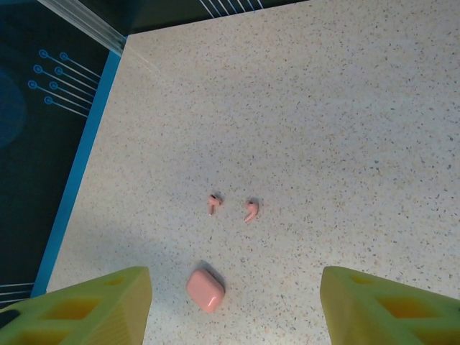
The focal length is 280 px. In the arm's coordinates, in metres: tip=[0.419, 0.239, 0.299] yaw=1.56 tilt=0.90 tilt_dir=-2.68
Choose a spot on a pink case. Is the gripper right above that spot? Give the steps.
Pink case: pixel (205, 290)
Going straight down, the gripper lands at: (354, 268)
Error right in the image: about -0.200 m
Error up in the image: about -0.029 m
Image right, in the arm's axes = (cos(yaw), sin(yaw)) = (cos(1.56), sin(1.56)) = (0.011, 1.000)
Image up, in the arm's axes = (-sin(yaw), cos(yaw)) = (-1.000, 0.011)
Move = error right * image right + error up * image up = -0.200 * (0.011, 1.000) + (-0.029) * (-1.000, 0.011) = (0.027, -0.200) m
New position = tip + move = (0.419, 0.239) + (0.027, -0.200) = (0.446, 0.039) m
Length of the move = sqrt(0.027^2 + (-0.200)^2) = 0.202 m
Lined up (within 0.02 m)? 0.202 >= 0.02, so no
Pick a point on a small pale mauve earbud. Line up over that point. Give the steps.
Small pale mauve earbud: pixel (251, 206)
Going straight down, the gripper lands at: (354, 268)
Error right in the image: about -0.124 m
Error up in the image: about 0.085 m
Image right, in the arm's axes = (cos(yaw), sin(yaw)) = (cos(1.56), sin(1.56)) = (0.011, 1.000)
Image up, in the arm's axes = (-sin(yaw), cos(yaw)) = (-1.000, 0.011)
Move = error right * image right + error up * image up = -0.124 * (0.011, 1.000) + 0.085 * (-1.000, 0.011) = (-0.086, -0.123) m
New position = tip + move = (0.419, 0.239) + (-0.086, -0.123) = (0.333, 0.116) m
Length of the move = sqrt((-0.086)^2 + (-0.123)^2) = 0.150 m
Lined up to begin with (within 0.02 m)? 0.150 >= 0.02, so no
